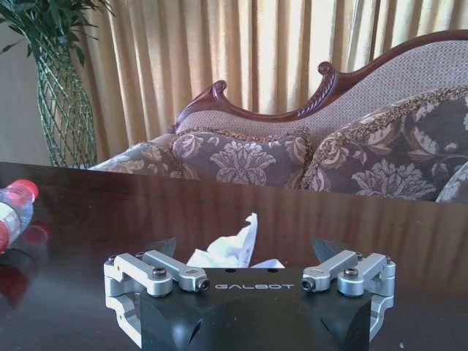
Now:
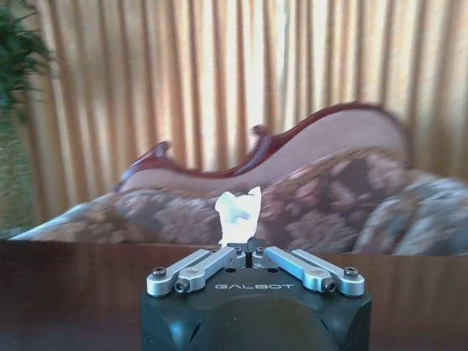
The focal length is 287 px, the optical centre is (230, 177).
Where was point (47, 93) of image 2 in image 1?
[103, 29]
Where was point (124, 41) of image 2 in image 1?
out of view
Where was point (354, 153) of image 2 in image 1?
[443, 94]
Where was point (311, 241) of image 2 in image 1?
[381, 193]
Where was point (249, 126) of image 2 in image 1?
[313, 65]
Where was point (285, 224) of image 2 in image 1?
[352, 172]
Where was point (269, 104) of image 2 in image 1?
[338, 39]
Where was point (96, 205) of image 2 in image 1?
[153, 146]
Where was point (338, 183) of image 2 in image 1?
[419, 130]
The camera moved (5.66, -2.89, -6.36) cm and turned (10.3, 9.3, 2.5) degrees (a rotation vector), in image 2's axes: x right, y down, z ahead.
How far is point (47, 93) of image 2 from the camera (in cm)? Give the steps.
Same point in image 1: (103, 29)
Lens distortion: small
Corrected for the turn = (103, 29) rotated by (-10.3, -9.3, -2.5) degrees = (49, 86)
Shift in y = 86 - 93 = -7 px, too small to triangulate
Depth: about 227.7 cm
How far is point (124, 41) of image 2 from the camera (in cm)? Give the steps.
Same point in image 1: out of view, so can't triangulate
Depth: about 213.5 cm
